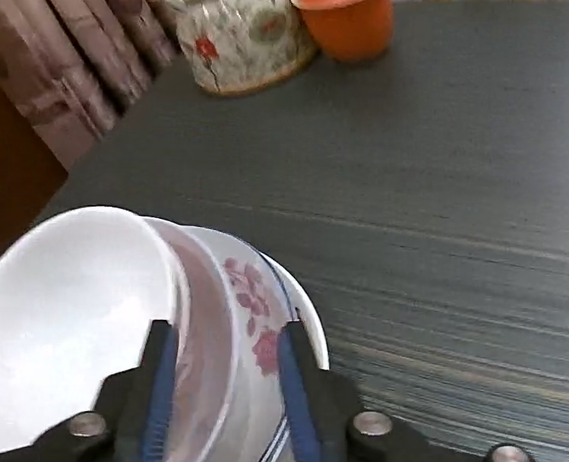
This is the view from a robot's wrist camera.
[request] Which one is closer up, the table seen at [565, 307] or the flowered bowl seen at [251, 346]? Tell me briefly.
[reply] The flowered bowl is in front.
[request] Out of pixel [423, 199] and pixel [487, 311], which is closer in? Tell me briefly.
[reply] Pixel [487, 311], I think.
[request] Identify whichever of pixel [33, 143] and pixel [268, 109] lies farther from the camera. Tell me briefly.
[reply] Pixel [33, 143] is further.
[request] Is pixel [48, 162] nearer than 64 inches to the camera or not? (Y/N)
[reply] Y
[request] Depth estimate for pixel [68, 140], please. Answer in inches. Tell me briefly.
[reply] Roughly 31.4 inches.
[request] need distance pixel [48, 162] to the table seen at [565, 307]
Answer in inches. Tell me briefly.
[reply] ~36.5 inches
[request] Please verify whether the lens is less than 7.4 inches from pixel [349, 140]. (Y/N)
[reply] N
